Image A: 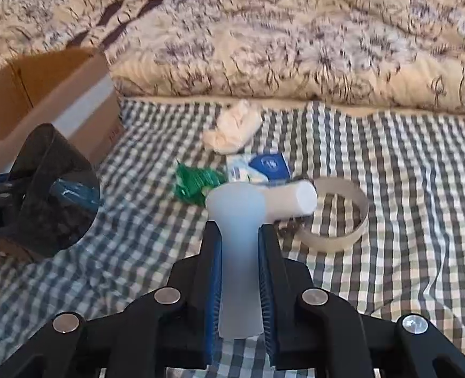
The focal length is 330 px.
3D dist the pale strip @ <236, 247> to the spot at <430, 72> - 18.2 inches
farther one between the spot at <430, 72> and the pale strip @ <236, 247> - the spot at <430, 72>
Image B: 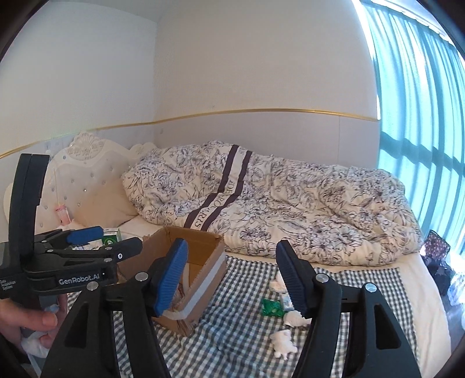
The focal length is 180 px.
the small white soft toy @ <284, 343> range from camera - 10.8 inches
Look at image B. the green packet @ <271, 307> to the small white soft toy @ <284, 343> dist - 4.3 inches
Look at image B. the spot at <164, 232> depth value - 21.9 inches
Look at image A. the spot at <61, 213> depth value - 6.9 inches
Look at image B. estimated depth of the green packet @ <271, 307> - 14.8 inches
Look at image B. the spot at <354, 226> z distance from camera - 22.4 inches
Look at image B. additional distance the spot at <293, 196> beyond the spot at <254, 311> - 16.6 inches
